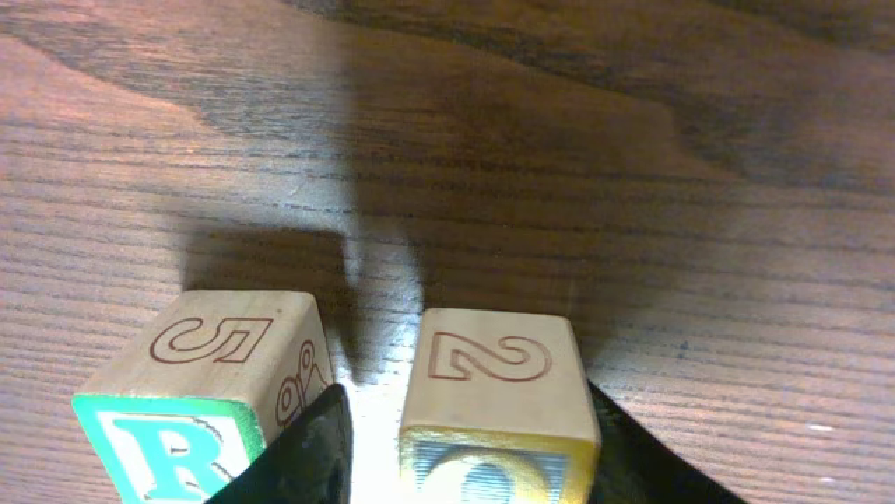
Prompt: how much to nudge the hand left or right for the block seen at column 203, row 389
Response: left: 36 mm

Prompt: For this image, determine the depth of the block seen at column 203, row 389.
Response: 68 mm

